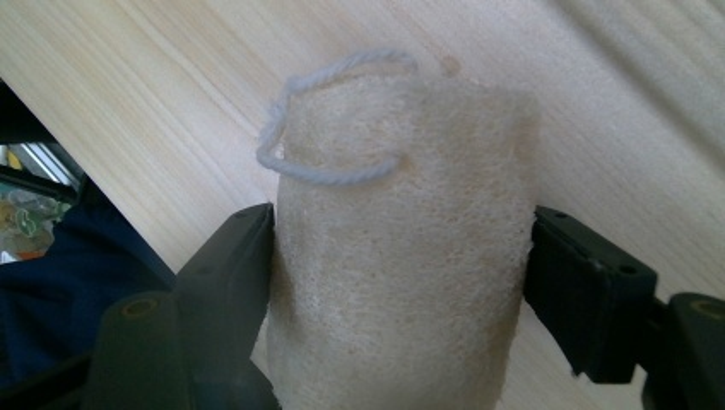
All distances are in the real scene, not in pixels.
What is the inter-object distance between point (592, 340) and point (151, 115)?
0.175 m

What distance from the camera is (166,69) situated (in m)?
0.153

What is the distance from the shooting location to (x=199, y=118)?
6.00 inches

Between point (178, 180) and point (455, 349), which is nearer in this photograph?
point (455, 349)

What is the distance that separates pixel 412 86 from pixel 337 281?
0.132ft

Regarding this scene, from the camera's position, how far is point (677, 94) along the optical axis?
0.318 ft

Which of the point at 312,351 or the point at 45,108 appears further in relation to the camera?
the point at 45,108

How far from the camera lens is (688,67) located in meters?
0.095

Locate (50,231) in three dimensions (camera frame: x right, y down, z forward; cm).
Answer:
(-101.3, 8.8, 119.9)

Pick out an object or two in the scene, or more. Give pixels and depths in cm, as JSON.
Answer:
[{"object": "loofah sponge", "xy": [402, 257], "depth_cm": 7.2}]

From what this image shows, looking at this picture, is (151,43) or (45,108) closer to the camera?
(151,43)

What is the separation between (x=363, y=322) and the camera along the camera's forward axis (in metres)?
0.075

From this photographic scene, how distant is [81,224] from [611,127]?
0.358 m

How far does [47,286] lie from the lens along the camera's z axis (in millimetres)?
278

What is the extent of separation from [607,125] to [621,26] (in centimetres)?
2.6

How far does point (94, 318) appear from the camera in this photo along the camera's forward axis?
0.252m

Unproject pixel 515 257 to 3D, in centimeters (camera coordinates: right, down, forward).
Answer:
(3.2, 1.1, 7.8)

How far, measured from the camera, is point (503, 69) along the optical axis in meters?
0.109
